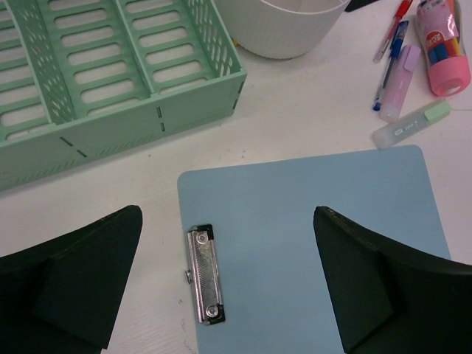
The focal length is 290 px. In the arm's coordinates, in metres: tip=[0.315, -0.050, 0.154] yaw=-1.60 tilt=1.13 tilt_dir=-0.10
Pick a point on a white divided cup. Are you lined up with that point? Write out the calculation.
White divided cup: at (274, 29)
Going straight down, the gripper lands at: (209, 231)
Error right in the picture ≈ 0.056 m
Error up in the picture ≈ 0.197 m
Picture right, in the arm's axes = (cos(yaw), sin(yaw)) = (cos(-1.60), sin(-1.60)) = (-0.029, -1.000)
Picture up, in the arm's axes = (-sin(yaw), cos(yaw)) = (1.000, -0.029)
Move = error right × picture right + error up × picture up = 0.056 × (-0.029, -1.000) + 0.197 × (1.000, -0.029) = (0.195, -0.062) m
New position = tip + move = (0.315, -0.050) + (0.195, -0.062) = (0.510, -0.112) m
Distance to move = √(0.195² + (-0.062)²) = 0.205 m
Lined up (within 0.02 m)? 0.205 ≥ 0.02, so no
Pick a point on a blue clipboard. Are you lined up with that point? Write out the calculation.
Blue clipboard: at (258, 206)
Going straight down, the gripper lands at: (209, 231)
Error right in the picture ≈ 0.053 m
Error up in the picture ≈ 0.029 m
Picture right, in the arm's axes = (cos(yaw), sin(yaw)) = (cos(-1.60), sin(-1.60)) = (-0.029, -1.000)
Picture up, in the arm's axes = (-sin(yaw), cos(yaw)) = (1.000, -0.029)
Move = error right × picture right + error up × picture up = 0.053 × (-0.029, -1.000) + 0.029 × (1.000, -0.029) = (0.027, -0.054) m
New position = tip + move = (0.315, -0.050) + (0.027, -0.054) = (0.342, -0.104) m
Distance to move = √(0.027² + (-0.054)²) = 0.060 m
Lined up (within 0.02 m)? 0.060 ≥ 0.02, so no
